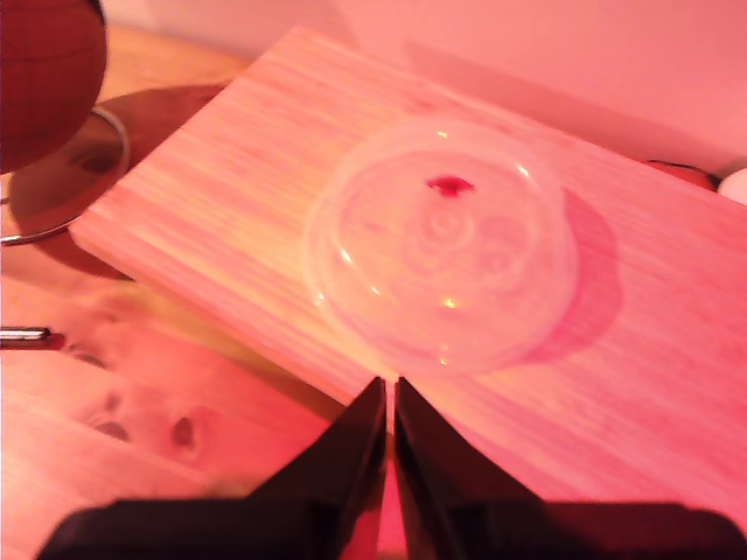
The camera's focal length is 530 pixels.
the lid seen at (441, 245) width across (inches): 7.4
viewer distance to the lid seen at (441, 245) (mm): 357
